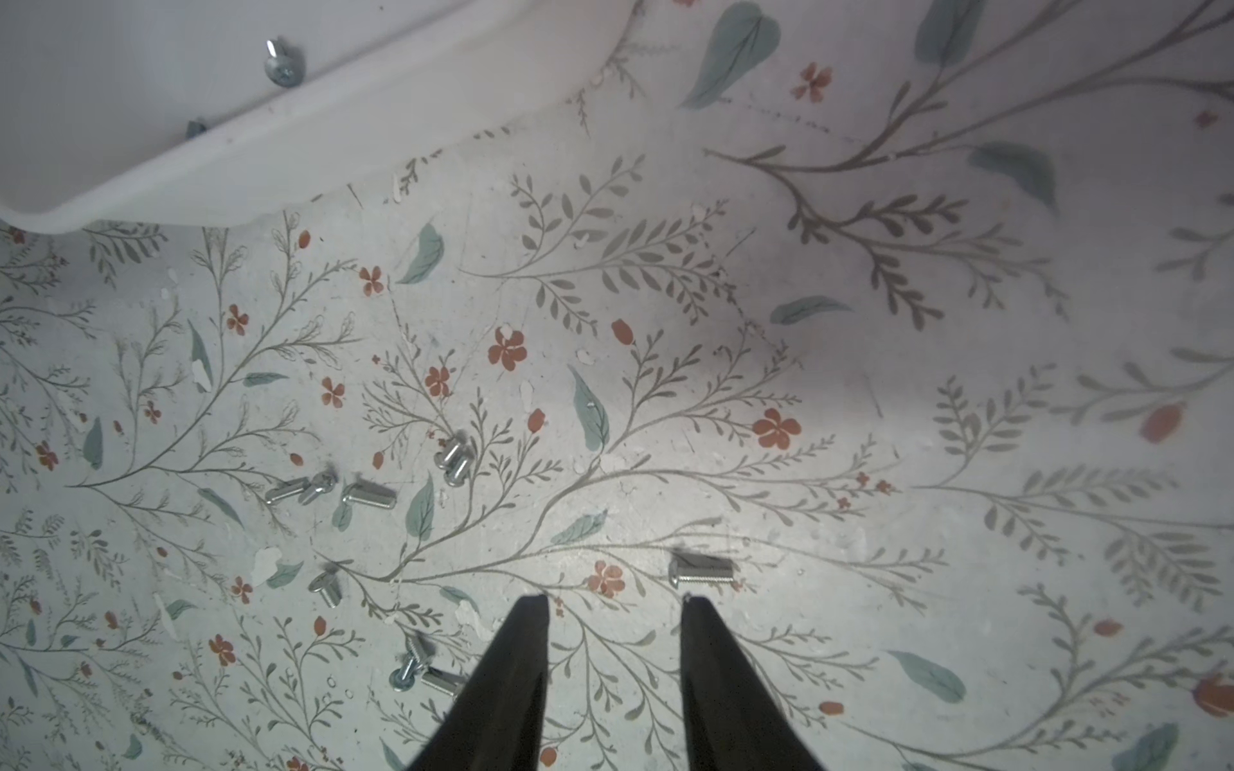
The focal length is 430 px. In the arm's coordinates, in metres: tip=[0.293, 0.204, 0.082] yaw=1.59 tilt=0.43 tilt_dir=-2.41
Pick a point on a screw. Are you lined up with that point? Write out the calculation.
Screw: pixel (688, 571)
Going straight down, the gripper lands at: (670, 491)
Error right in the image ≈ 0.007 m
Error up in the image ≈ -0.028 m
Image right, in the arm's axes = (cos(yaw), sin(yaw)) = (cos(1.59), sin(1.59)) = (-0.019, 1.000)
Image up, in the arm's axes = (-sin(yaw), cos(yaw)) = (-1.000, -0.019)
Move = error right × image right + error up × image up = 0.007 × (-0.019, 1.000) + (-0.028) × (-1.000, -0.019) = (0.028, 0.008) m
Goal = tip + move = (0.293, 0.204) + (0.028, 0.008) = (0.321, 0.212) m
Length of the move = √(0.028² + 0.008²) = 0.029 m
Lined up (within 0.02 m)? 0.029 ≥ 0.02, so no
